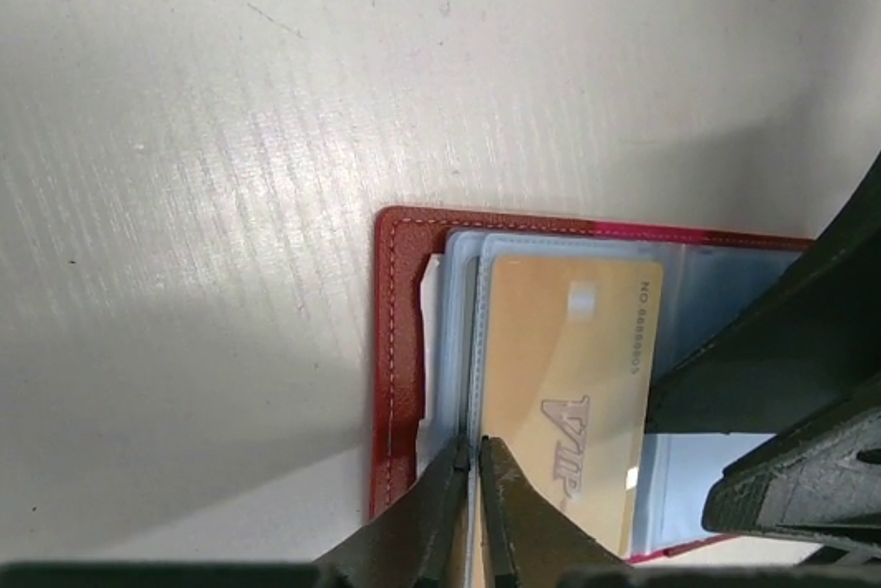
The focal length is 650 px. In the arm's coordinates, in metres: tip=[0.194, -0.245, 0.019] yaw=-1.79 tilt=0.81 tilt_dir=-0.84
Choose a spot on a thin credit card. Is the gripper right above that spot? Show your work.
Thin credit card: pixel (572, 320)
Spot straight below the gripper: (464, 446)
Offset right in the picture: about 0.029 m
Offset up in the picture: about 0.027 m
Picture right, in the arm's axes = (cos(yaw), sin(yaw)) = (cos(-1.79), sin(-1.79)) = (-0.217, -0.976)
Picture up, in the arm's axes = (-sin(yaw), cos(yaw)) = (0.976, -0.217)
Move = offset right * picture right + offset up * picture up = 0.029 * (-0.217, -0.976) + 0.027 * (0.976, -0.217) = (0.020, -0.034) m
New position = tip + move = (0.194, -0.245) + (0.020, -0.034) = (0.214, -0.279) m
Distance to move = sqrt(0.020^2 + (-0.034)^2) = 0.039 m
Lined up (within 0.02 m)? 0.039 >= 0.02, so no
